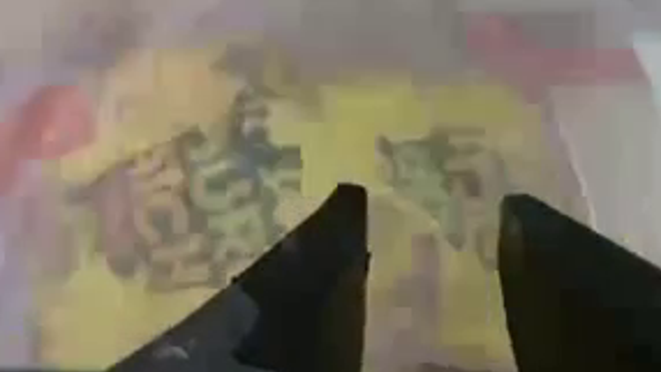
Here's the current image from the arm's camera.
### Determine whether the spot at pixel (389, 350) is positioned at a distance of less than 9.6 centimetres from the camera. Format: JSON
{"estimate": false}

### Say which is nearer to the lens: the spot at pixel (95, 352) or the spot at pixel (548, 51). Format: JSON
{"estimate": "spot at pixel (95, 352)"}

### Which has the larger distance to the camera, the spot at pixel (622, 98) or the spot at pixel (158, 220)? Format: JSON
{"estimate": "spot at pixel (622, 98)"}

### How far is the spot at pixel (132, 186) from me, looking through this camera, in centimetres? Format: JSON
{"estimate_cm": 15}

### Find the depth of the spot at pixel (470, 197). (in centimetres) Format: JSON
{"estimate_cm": 16}

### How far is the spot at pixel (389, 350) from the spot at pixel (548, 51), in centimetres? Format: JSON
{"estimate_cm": 8}

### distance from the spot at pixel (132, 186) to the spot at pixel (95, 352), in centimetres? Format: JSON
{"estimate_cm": 3}

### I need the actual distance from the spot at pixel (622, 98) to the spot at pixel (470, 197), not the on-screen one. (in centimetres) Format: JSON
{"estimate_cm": 5}

